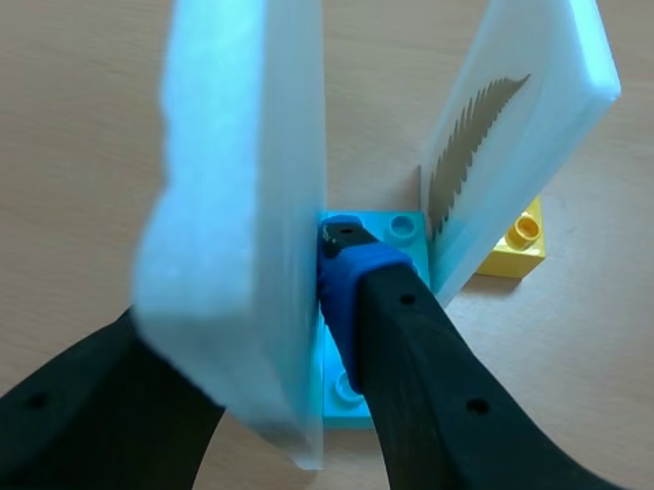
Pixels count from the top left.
Question: what is distance of pixel (x=612, y=409) to the camera
Tell me briefly.
Answer: Somewhere near 179 millimetres.

Question: what is distance of the yellow brick near (x=516, y=241) to the camera
Tell me briefly.
Answer: Somewhere near 176 millimetres.

Question: what is distance of the cyan brick near (x=391, y=227) to the camera
Tell me briefly.
Answer: Somewhere near 167 millimetres.

